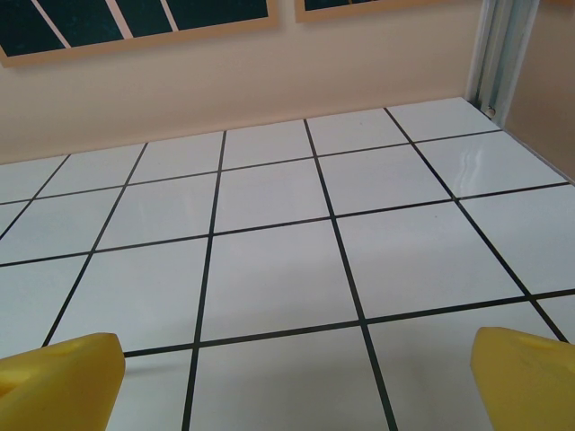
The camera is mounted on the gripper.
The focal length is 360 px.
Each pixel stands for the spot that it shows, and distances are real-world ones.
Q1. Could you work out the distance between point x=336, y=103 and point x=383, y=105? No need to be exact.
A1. 6 cm.

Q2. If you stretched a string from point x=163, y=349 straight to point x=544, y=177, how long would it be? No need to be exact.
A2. 33 cm.

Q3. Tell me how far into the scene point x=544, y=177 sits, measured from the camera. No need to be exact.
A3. 30 cm.

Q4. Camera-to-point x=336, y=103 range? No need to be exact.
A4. 46 cm.

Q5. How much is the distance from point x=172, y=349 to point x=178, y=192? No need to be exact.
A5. 17 cm.

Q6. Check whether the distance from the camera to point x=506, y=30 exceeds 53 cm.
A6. No.

